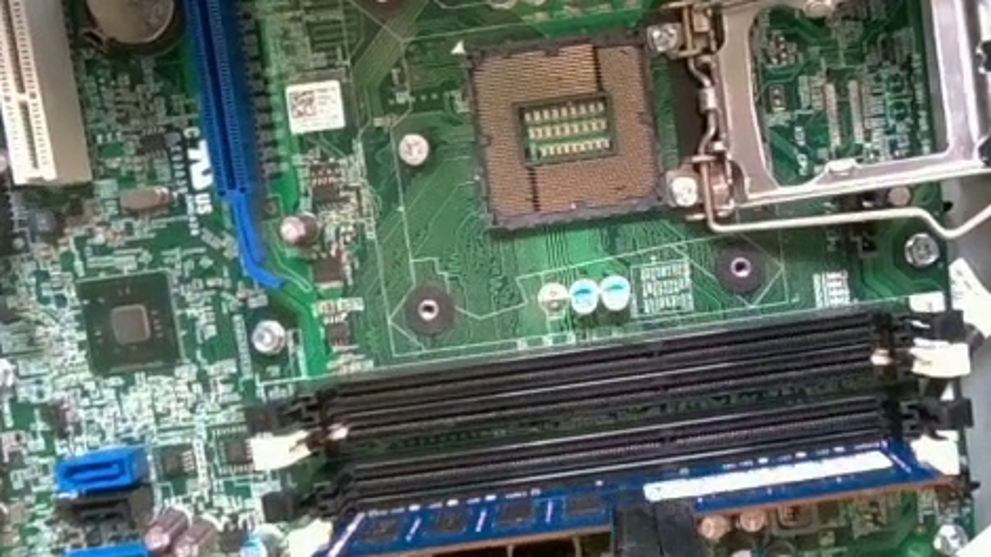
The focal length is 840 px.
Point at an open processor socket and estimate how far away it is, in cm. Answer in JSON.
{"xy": [572, 133], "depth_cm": 19.6}
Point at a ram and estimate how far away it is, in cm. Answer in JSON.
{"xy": [490, 515], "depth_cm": 19.0}
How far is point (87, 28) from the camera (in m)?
0.19
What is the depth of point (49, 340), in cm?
20.0
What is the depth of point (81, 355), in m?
0.20
